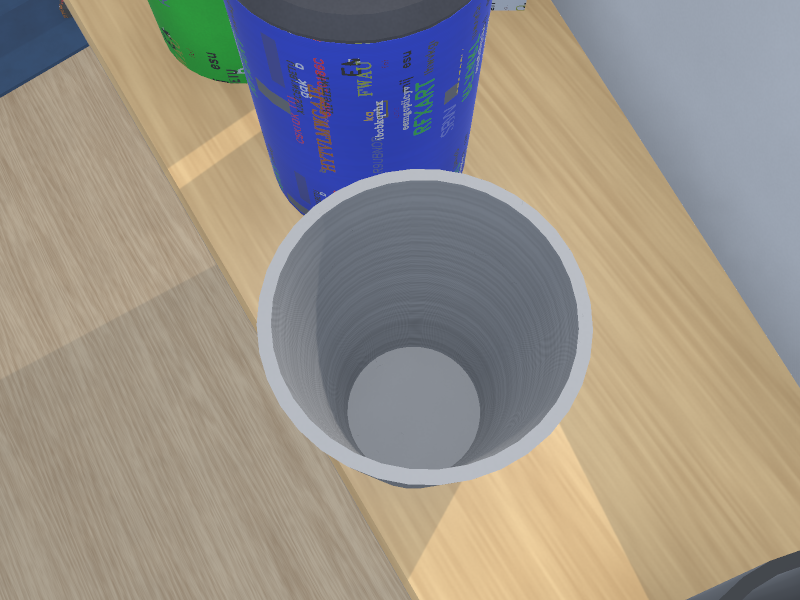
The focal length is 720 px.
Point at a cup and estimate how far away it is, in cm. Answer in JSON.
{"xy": [424, 327], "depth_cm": 23.4}
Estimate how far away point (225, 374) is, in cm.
122.5
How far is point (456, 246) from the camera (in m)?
0.188
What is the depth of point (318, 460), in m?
1.174
